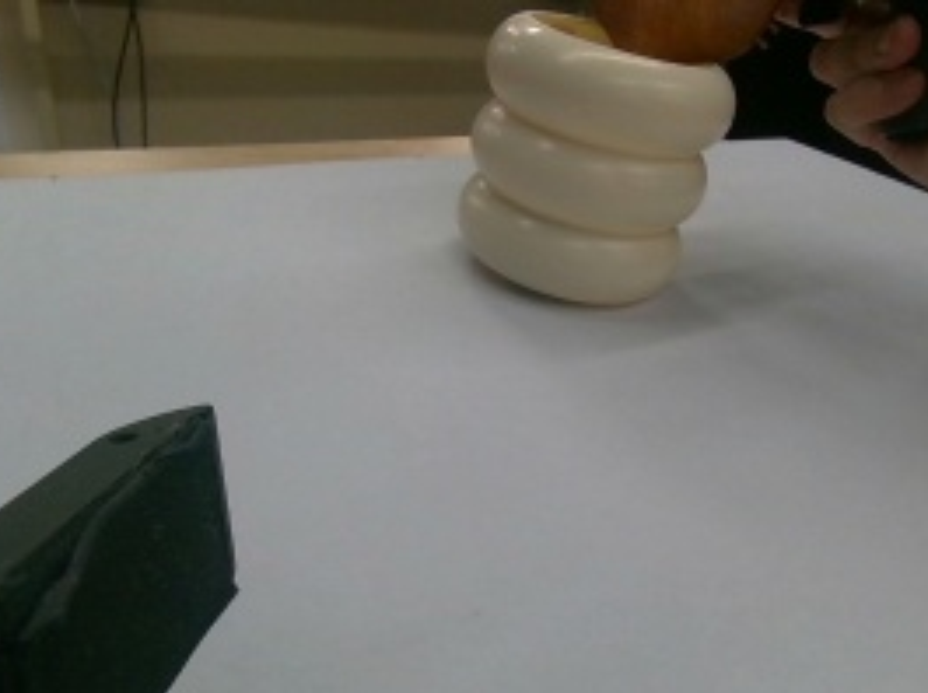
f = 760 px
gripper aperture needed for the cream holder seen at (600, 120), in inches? Roughly 3.9 in.
